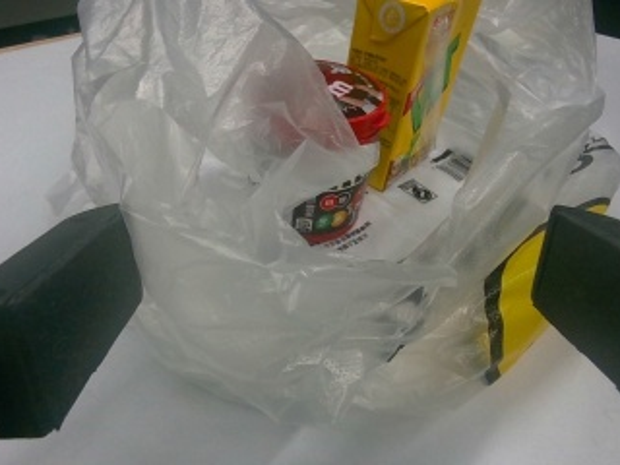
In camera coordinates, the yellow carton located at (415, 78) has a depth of 21.7 centimetres.
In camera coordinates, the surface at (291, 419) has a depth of 15.7 centimetres.
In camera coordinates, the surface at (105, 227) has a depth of 7.9 centimetres.
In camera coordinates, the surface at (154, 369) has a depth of 16.9 centimetres.
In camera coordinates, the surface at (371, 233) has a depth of 23.7 centimetres.
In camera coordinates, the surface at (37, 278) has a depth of 6.2 centimetres.
